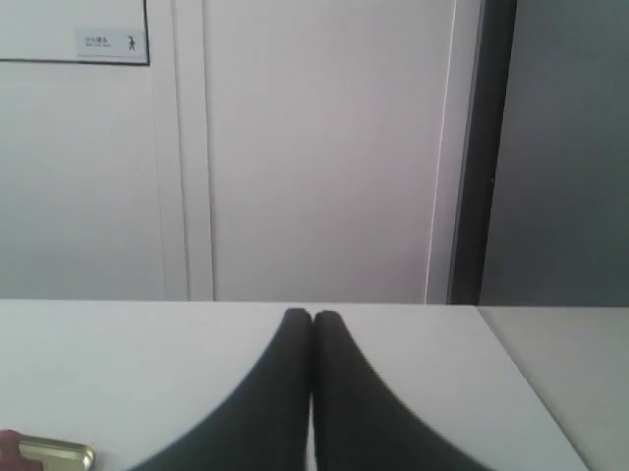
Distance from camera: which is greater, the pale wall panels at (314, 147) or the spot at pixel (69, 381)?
pale wall panels at (314, 147)
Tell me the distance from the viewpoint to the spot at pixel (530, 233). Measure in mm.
1001
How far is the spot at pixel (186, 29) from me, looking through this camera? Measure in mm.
1004
